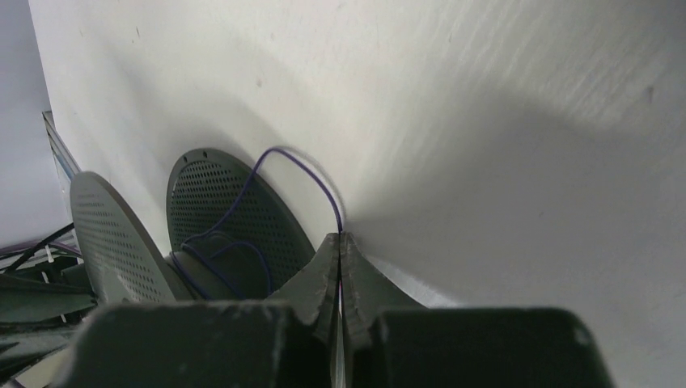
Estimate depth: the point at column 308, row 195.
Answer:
~16.3cm
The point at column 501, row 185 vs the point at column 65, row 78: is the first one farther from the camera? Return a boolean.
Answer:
false
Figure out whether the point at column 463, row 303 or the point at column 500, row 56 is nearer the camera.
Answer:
the point at column 500, row 56
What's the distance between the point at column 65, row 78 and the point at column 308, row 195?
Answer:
~39.7cm
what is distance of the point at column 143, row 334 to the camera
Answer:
~3.1cm
